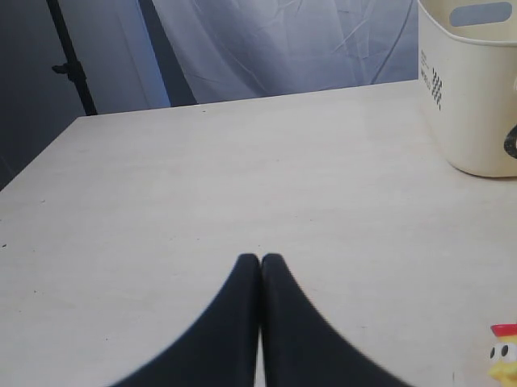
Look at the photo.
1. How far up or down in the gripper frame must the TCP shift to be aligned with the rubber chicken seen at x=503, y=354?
Down by 13.0 cm
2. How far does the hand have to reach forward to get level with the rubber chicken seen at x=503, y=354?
10.3 cm
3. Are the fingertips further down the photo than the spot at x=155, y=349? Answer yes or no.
No
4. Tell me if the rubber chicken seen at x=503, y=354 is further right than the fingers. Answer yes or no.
Yes
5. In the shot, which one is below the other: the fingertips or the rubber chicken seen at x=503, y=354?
The rubber chicken seen at x=503, y=354
